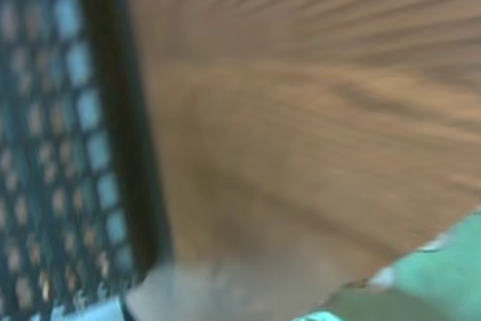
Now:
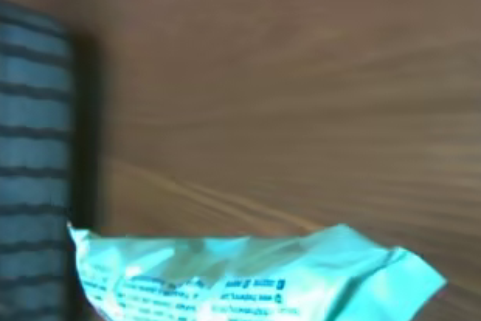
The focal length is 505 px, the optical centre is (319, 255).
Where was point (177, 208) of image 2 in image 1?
[202, 97]
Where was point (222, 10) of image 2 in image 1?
out of view
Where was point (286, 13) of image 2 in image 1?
out of view
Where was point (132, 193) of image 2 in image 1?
[164, 93]
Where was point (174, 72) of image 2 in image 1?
out of view
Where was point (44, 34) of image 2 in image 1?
out of view
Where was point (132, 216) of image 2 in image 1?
[169, 122]
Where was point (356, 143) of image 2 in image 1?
out of view
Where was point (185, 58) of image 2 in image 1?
out of view
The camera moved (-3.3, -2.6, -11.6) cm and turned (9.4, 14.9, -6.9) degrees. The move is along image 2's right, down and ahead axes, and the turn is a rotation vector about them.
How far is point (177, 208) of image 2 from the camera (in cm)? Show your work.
Same point in image 1: (202, 97)
Lens distortion: small
With the camera's turn undone = (202, 97) rotated by (-9.4, -14.9, 6.9) degrees = (76, 152)
Disparity in x = 76 - 177 = -101 px
Pixels from centre = 76 - 319 = -243 px
Depth = (focal length × move right - pixels from centre × move ahead) / disparity = (505 × (-3.3) - (-243) × (-11.6)) / (-101) = (-1666.5 - 2818.8) / (-101) = -4485.3 / (-101) = 44.4 cm
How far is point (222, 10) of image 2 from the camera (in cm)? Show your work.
Same point in image 1: out of view, so can't triangulate
Depth ≈ 38.3 cm
